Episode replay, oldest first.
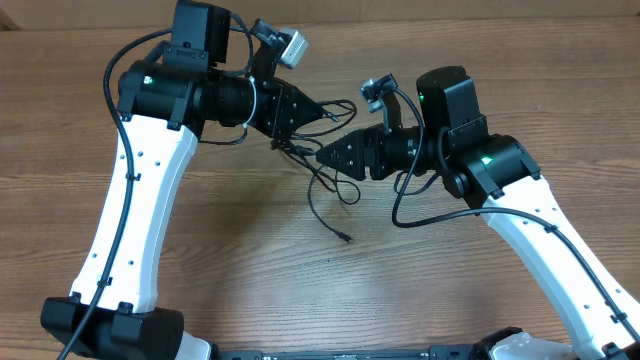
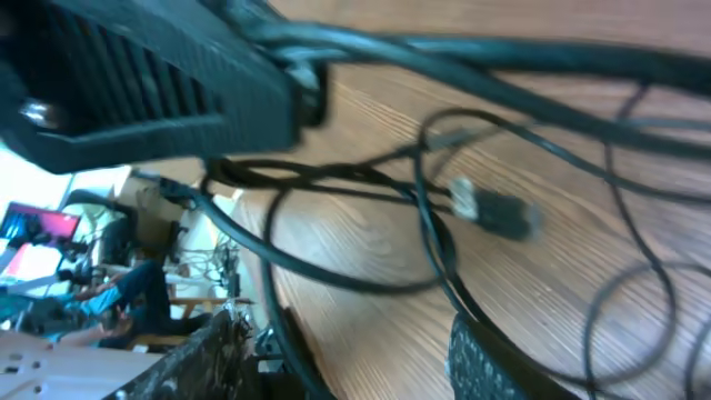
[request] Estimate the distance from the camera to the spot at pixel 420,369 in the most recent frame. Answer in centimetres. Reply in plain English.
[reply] 39.3 cm from the camera.
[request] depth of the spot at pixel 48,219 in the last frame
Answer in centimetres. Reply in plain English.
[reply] Close to 230.3 cm.
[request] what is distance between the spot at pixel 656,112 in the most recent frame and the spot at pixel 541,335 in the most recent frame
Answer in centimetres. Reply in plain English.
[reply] Just about 21.6 cm.
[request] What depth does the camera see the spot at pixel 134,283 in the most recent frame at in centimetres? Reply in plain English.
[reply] Somewhere near 171.7 cm.
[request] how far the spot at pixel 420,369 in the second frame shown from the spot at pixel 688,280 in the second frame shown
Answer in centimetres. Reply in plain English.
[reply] It comes to 25.1 cm.
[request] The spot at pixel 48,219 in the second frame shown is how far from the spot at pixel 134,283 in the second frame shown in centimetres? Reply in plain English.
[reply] About 112.4 cm.
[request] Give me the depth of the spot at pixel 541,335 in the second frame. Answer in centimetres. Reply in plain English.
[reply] That's 31.7 cm.
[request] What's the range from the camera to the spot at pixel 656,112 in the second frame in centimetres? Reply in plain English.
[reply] Roughly 30.6 cm.
